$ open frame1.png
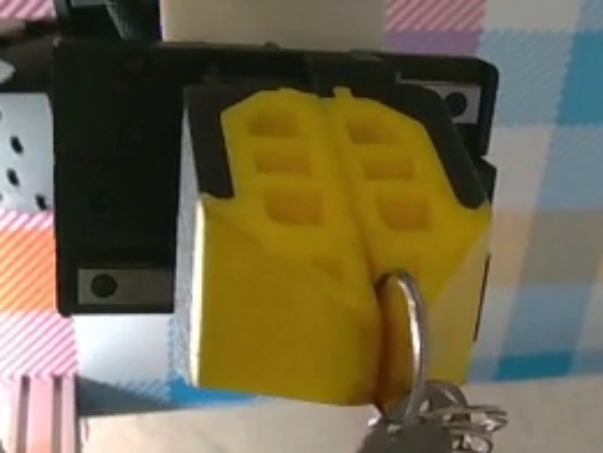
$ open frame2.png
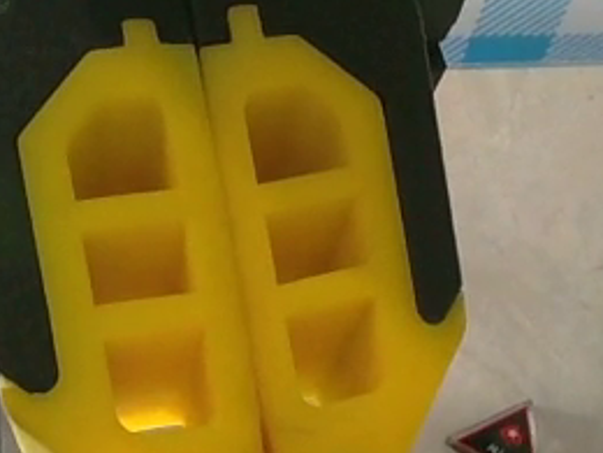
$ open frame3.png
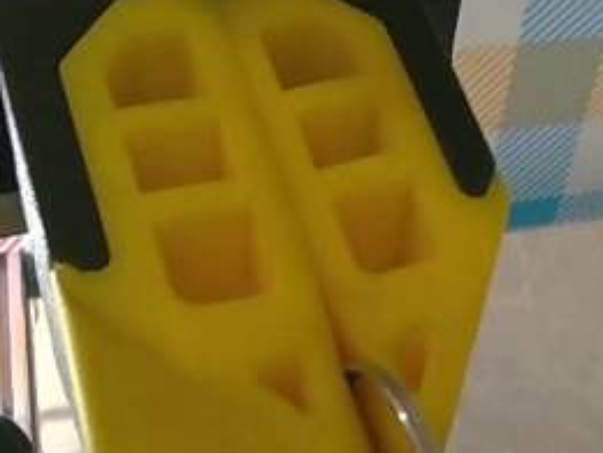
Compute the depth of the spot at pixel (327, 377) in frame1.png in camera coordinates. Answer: The camera is 13.7 cm from the spot at pixel (327, 377) in frame1.png.
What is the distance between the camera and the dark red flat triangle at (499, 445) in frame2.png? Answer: That's 58.9 cm.
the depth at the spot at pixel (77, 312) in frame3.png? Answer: Looks like 8.7 cm.
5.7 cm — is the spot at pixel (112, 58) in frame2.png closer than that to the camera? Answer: No.
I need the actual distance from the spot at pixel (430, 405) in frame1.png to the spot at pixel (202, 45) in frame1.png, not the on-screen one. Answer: I get 9.6 cm.
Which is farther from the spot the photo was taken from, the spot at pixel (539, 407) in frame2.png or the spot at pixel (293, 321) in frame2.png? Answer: My answer is the spot at pixel (539, 407) in frame2.png.
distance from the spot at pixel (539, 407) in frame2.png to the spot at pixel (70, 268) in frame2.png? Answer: About 56.9 cm, straight-line.
